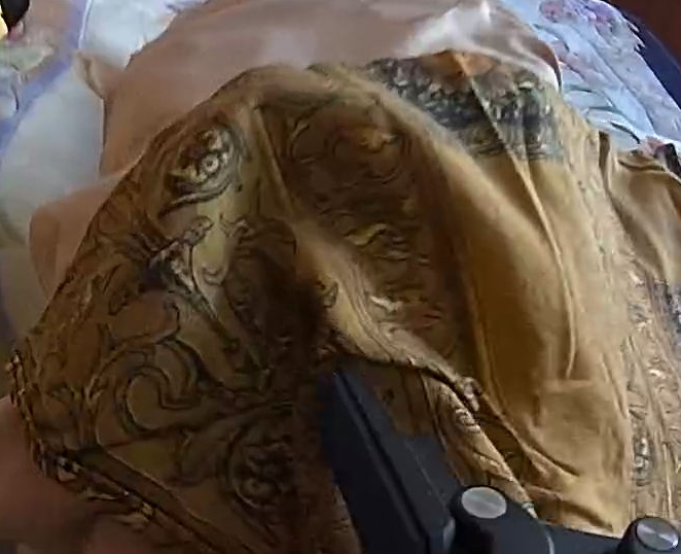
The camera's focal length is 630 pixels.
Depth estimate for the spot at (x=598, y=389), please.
147 millimetres
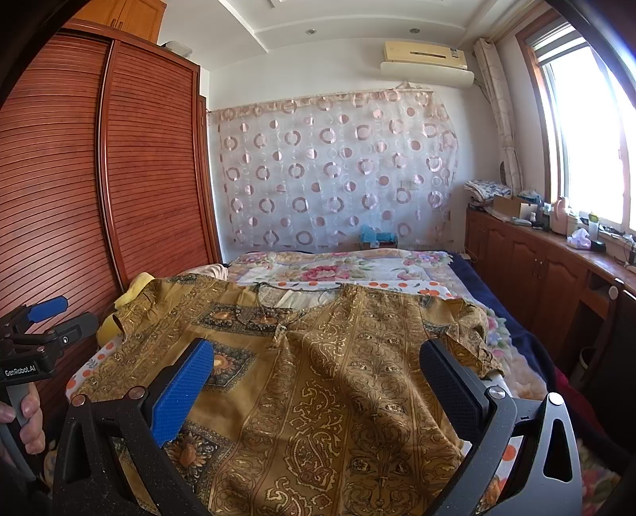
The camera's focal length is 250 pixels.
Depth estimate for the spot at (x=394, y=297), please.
460 millimetres
